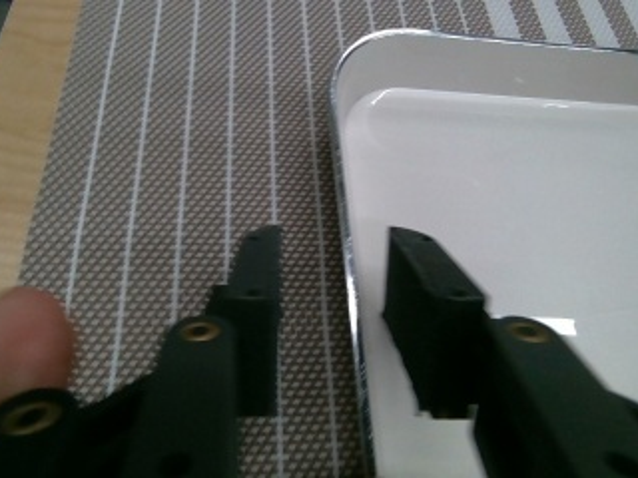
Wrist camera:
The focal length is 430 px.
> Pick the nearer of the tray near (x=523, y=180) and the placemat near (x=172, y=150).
The placemat.
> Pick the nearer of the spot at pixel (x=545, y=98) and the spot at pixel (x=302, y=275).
The spot at pixel (x=302, y=275).
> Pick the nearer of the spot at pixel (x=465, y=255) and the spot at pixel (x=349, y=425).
The spot at pixel (x=349, y=425).
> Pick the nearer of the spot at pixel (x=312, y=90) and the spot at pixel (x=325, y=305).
The spot at pixel (x=325, y=305).
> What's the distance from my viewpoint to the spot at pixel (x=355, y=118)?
14.0 centimeters.
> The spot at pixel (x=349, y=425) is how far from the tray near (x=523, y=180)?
9.7 centimeters.
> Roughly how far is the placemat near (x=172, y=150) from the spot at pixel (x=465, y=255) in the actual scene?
9.1 centimeters.
